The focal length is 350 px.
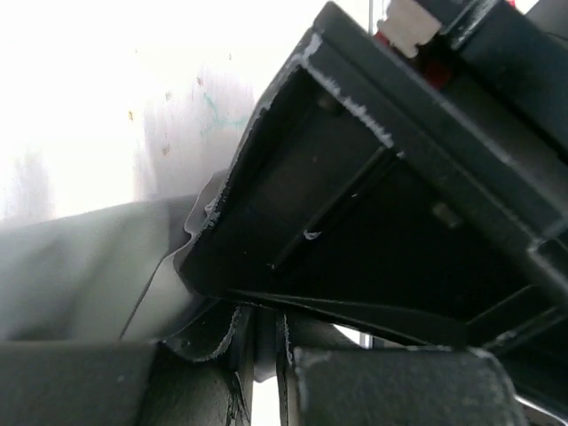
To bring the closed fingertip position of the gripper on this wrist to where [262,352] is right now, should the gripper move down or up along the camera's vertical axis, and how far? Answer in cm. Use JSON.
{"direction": "down", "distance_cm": 2.1}

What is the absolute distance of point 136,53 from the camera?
0.103 m

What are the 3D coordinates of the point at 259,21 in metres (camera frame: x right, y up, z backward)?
(-0.013, 0.084, -0.149)

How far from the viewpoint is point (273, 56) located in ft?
0.521

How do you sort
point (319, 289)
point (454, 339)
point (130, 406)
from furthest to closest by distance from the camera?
point (319, 289), point (454, 339), point (130, 406)

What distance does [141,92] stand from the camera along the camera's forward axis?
0.106 meters

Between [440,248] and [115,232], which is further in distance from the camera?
[115,232]

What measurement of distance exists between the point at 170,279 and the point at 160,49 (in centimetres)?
7.4

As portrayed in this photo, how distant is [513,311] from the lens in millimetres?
65

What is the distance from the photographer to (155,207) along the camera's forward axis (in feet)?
0.365

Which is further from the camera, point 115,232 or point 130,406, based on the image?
point 115,232

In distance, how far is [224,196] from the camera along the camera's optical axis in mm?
84

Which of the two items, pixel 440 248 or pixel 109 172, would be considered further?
pixel 109 172

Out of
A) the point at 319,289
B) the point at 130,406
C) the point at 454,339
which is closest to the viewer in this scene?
the point at 130,406

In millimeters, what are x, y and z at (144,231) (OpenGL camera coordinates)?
(-46, -5, -108)

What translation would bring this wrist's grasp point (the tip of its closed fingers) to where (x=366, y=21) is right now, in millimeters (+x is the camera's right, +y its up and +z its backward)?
(62, 160, -92)

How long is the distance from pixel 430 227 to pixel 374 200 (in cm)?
1.2

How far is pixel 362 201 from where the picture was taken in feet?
0.239

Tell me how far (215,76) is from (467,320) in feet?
0.378

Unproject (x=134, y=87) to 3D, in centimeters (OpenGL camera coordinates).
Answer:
(-4.7, 3.9, -10.4)

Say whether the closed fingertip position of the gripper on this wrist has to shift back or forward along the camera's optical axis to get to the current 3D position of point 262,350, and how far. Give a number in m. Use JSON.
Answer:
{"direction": "back", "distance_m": 0.034}

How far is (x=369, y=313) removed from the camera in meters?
0.082

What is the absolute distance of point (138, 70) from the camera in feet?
0.343

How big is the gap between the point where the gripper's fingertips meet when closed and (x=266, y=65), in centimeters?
9.2

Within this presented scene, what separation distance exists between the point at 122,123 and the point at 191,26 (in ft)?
0.149
